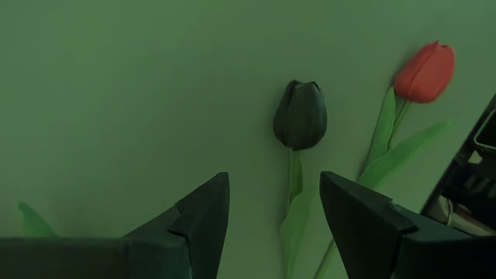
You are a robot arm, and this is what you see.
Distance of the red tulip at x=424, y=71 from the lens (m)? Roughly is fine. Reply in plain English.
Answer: From where the picture was taken, the red tulip at x=424, y=71 is about 0.18 metres away.
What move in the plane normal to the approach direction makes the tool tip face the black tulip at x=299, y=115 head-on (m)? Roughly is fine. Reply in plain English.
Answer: To point right at the black tulip at x=299, y=115, I need to shift 0.02 metres right and 0.02 metres up.
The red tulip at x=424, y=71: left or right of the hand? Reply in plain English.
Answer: In this image, the red tulip at x=424, y=71 sits on the gripper's right.
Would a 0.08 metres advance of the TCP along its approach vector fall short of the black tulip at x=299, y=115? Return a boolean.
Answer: false
